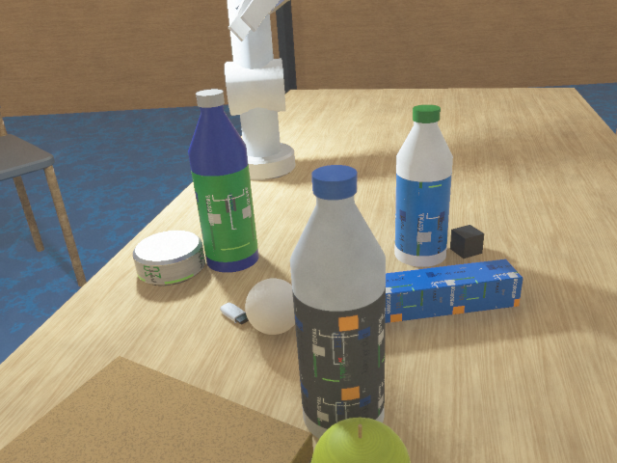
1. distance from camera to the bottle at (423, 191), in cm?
60.9 centimetres.
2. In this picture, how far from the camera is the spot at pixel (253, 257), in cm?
67.7 centimetres.
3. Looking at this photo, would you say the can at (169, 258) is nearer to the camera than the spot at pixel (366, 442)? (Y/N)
N.
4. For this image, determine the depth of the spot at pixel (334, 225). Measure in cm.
35.6 centimetres.
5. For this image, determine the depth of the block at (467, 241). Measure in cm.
65.5 centimetres.
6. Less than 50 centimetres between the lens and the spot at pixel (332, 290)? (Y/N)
Y.
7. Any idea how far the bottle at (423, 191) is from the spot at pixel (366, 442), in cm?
33.0 centimetres.
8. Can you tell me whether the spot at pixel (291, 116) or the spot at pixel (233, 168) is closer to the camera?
The spot at pixel (233, 168).
